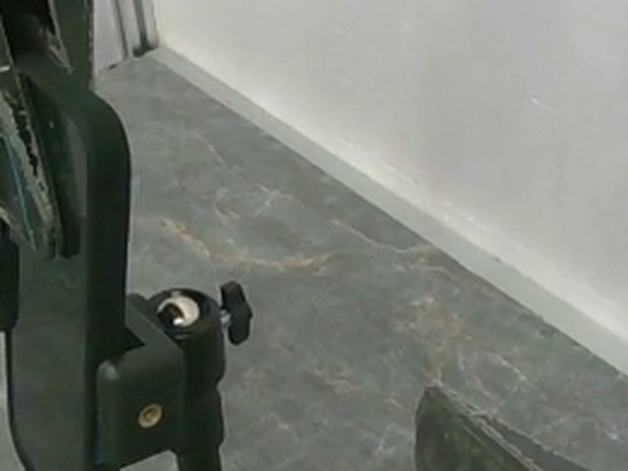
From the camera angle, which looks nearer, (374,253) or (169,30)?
(374,253)

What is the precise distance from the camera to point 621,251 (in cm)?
53.4

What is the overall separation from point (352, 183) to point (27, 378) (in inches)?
15.78

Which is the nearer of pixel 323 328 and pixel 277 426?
pixel 277 426

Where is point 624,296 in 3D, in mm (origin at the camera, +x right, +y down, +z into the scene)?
(169, 35, 544)

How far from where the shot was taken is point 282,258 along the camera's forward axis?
60.4 cm

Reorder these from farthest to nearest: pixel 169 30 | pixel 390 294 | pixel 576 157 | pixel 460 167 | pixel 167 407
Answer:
pixel 169 30
pixel 460 167
pixel 390 294
pixel 576 157
pixel 167 407

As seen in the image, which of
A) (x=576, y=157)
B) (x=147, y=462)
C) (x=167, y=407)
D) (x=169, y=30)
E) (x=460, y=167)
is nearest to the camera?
(x=167, y=407)

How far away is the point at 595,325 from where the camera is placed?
54.5 cm

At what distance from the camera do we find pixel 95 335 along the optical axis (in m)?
0.248

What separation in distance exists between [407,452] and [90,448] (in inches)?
9.62

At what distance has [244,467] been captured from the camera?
471 mm

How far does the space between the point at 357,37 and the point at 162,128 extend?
183 millimetres

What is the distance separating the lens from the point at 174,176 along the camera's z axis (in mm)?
686

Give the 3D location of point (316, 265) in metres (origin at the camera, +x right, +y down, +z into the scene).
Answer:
(0.000, 0.019, 0.598)

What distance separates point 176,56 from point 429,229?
13.90 inches

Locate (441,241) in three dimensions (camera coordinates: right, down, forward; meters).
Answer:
(0.079, 0.005, 0.610)

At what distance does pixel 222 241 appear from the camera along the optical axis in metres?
0.621

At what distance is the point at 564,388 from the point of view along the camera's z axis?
19.95 inches

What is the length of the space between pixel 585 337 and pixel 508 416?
77mm

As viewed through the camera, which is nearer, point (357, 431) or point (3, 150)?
point (3, 150)

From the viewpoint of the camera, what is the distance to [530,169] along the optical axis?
567 mm

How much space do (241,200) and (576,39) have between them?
0.251m
